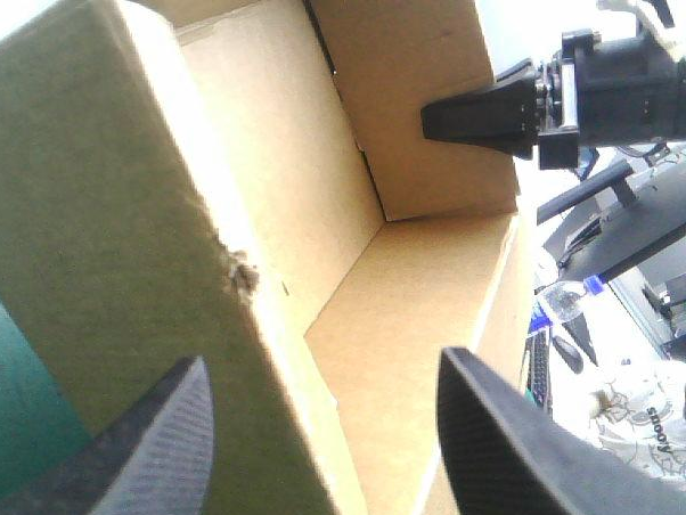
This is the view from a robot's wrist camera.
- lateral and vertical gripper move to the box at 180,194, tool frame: left: 1.1 inches; up: 1.6 inches
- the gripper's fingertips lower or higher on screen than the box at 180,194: lower
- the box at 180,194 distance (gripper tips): 2.0 inches
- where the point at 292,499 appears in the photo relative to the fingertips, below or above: below
